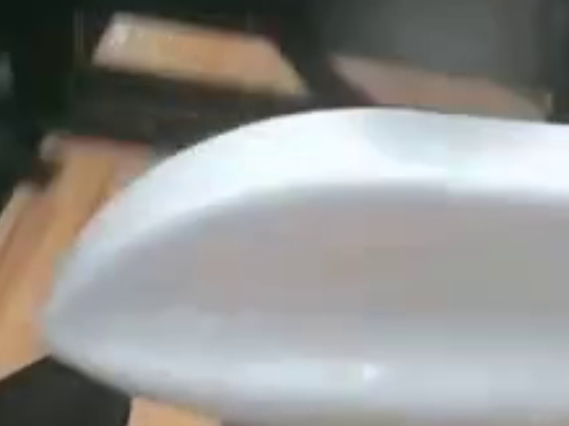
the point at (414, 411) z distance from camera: 84 millimeters
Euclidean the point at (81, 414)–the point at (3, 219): 421 millimeters
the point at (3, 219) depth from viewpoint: 484 millimeters
